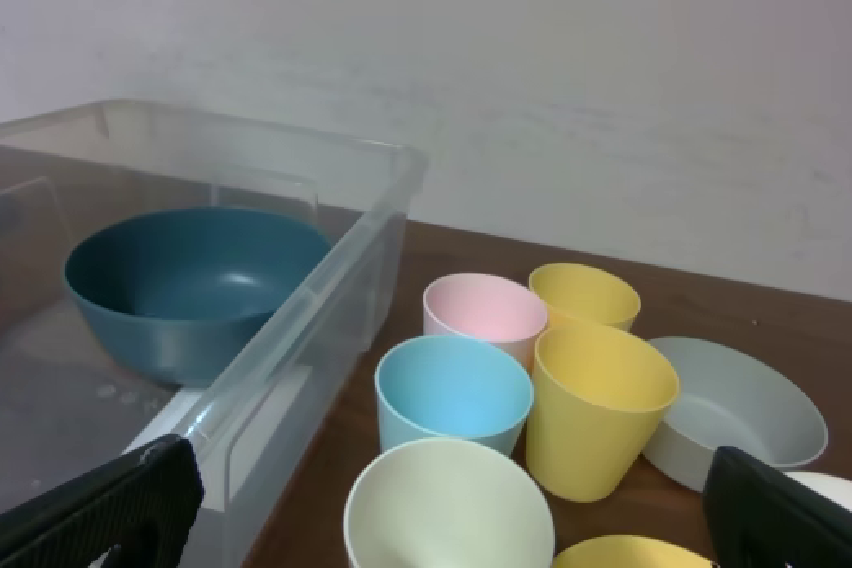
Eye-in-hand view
**Question:** The arm nudges the yellow cup located at (603,374) directly toward the light blue cup located at (454,384). In which image direction does the yellow cup located at (603,374) move, right or left?
**Answer:** left

**Question:** Is the gripper's right side, from the camera's view, the side facing the yellow cup located at (603,374)?
**Answer:** yes

